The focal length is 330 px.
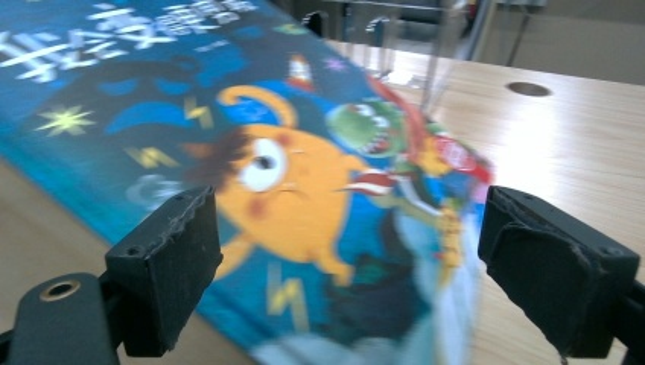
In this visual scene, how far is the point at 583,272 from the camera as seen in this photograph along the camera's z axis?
6.2 cm

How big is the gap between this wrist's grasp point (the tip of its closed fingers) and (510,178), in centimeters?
19.9

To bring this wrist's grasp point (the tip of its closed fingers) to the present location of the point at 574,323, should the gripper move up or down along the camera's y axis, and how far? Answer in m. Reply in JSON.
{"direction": "down", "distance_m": 0.021}

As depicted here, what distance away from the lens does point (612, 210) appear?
0.23 meters

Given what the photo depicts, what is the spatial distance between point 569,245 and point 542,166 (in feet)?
0.80

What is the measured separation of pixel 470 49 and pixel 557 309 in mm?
1731

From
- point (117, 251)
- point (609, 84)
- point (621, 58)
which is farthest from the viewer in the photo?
point (621, 58)

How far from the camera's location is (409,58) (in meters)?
0.52

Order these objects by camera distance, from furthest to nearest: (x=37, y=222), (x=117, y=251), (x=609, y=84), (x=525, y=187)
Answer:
(x=609, y=84), (x=525, y=187), (x=37, y=222), (x=117, y=251)

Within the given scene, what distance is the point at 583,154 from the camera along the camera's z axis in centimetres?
28.6

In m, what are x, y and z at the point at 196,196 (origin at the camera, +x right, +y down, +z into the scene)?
(-0.032, 0.004, 0.084)

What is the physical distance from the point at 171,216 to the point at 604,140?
37.9 cm

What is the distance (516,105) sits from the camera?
37.1 centimetres

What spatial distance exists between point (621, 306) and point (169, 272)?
0.285 ft

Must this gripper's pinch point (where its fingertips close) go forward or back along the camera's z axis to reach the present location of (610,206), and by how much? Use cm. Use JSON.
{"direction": "forward", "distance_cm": 11.7}

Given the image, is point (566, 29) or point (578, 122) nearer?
point (578, 122)

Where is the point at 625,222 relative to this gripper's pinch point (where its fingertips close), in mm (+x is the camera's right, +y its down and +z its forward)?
(191, 20, 103)

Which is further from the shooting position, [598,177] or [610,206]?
[598,177]

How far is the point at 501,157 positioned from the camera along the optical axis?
0.28 meters

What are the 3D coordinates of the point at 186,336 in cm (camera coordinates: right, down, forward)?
(-6.3, 7.2, 15.3)

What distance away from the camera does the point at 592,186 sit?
0.814ft

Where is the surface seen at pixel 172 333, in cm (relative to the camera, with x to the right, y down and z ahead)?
(-3.1, 3.2, 6.9)

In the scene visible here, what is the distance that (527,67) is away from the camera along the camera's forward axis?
148.8 cm

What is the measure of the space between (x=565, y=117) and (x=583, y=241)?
0.36 meters

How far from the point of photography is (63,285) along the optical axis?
58 mm

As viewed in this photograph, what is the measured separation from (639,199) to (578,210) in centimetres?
5.1

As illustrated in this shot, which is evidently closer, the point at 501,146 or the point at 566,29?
the point at 501,146
